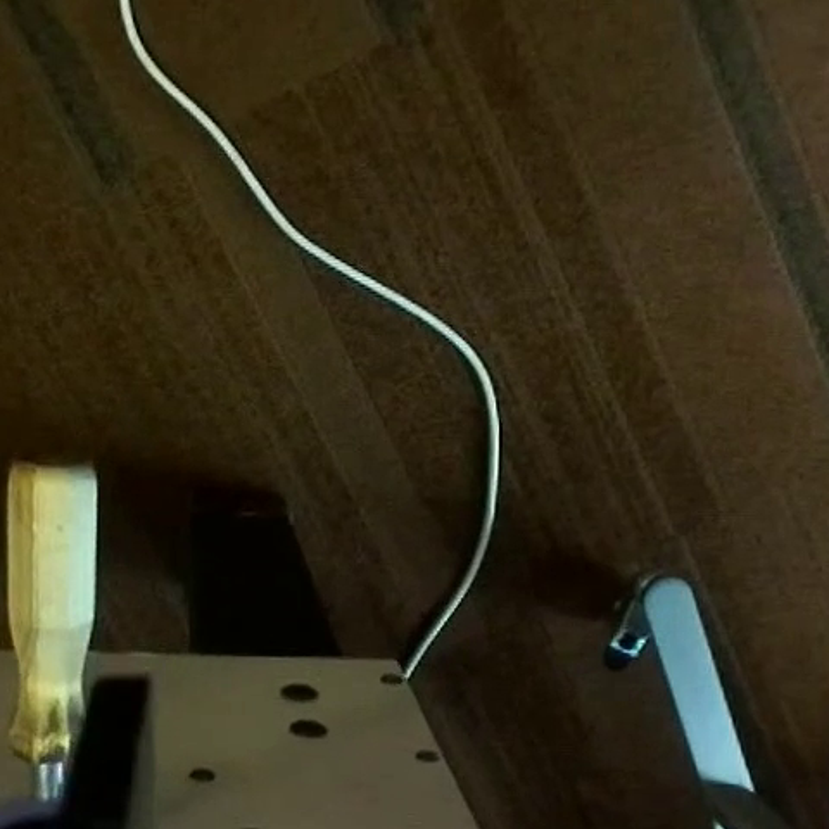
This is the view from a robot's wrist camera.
Jaw opening for the wooden handle at (54, 487)?
A. 5.9 cm
B. 10.5 cm
C. 3.4 cm
-> C. 3.4 cm
Looking at this picture, how long is the wooden handle at (54, 487)?
A. 24.5 cm
B. 12.0 cm
-> B. 12.0 cm
Camera-to-wooden handle at (54, 487) range?
A. 13.6 cm
B. 92.8 cm
C. 48.9 cm
D. 25.8 cm
-> C. 48.9 cm
